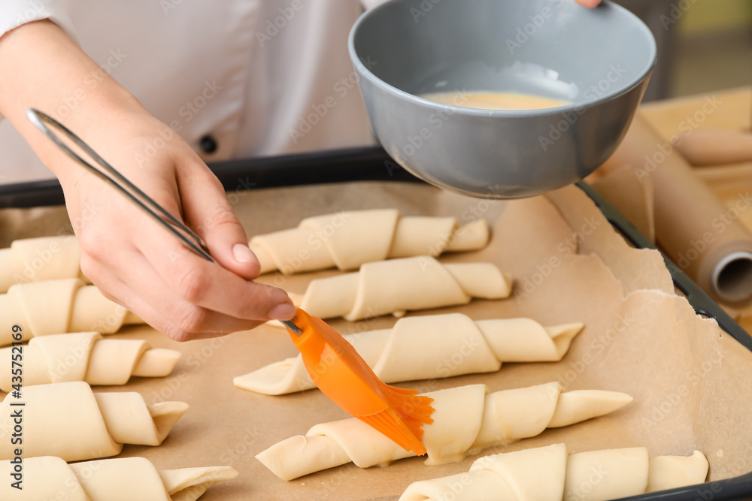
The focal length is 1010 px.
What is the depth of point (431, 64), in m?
0.479
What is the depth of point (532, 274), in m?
0.530
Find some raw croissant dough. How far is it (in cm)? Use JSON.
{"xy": [448, 427], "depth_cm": 43.4}
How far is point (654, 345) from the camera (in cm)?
45.7
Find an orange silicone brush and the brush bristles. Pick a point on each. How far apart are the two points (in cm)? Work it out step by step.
Orange silicone brush: at (359, 384), depth: about 40.2 cm
Brush bristles: at (403, 417), depth: about 42.9 cm
Difference across the image: about 2.5 cm
Depth difference = 42.9 - 40.2 = 2.7 cm
Straight-line distance = sqrt(difference across the image^2 + depth difference^2) = sqrt(2.5^2 + 2.7^2) = 3.7 cm
